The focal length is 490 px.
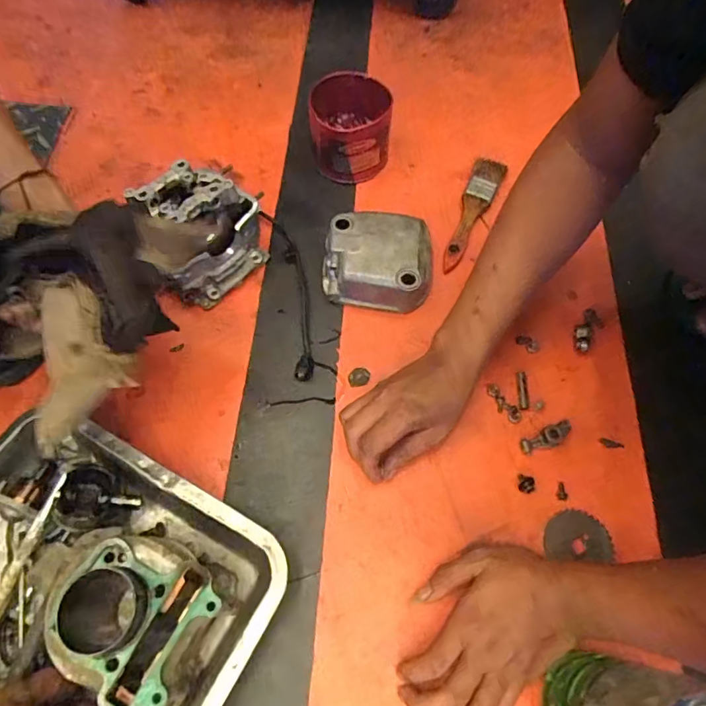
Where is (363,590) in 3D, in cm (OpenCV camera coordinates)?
(0.9, 20.6, 42.3)

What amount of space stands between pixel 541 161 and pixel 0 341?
0.53 m

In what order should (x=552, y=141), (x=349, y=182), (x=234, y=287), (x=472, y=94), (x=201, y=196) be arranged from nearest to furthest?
(x=552, y=141), (x=201, y=196), (x=234, y=287), (x=349, y=182), (x=472, y=94)

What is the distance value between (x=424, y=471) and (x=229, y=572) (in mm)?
198

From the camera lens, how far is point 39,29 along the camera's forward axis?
2.714 ft

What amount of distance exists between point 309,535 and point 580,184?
39.3 cm

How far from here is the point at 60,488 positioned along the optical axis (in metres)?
0.43

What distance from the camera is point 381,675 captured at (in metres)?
0.40

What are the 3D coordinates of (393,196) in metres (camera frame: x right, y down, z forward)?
(0.052, -0.203, 0.631)

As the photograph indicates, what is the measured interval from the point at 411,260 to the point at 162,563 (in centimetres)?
36.0

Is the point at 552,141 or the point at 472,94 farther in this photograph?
the point at 472,94

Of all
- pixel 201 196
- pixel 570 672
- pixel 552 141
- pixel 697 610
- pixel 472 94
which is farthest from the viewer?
pixel 472 94

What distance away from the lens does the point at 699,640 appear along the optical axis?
272 millimetres

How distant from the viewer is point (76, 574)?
1.201 ft

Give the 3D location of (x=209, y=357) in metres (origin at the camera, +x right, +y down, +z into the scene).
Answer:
(-0.154, 0.005, 0.526)

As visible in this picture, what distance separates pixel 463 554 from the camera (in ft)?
1.42

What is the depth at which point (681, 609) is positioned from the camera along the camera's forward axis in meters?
0.28

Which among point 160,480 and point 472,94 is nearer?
point 160,480

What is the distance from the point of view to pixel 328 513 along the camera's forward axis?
45.2 centimetres

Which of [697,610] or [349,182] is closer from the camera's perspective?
[697,610]

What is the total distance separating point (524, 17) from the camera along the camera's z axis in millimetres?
815

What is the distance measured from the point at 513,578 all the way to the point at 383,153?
0.50 m

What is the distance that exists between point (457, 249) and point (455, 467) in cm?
25.4
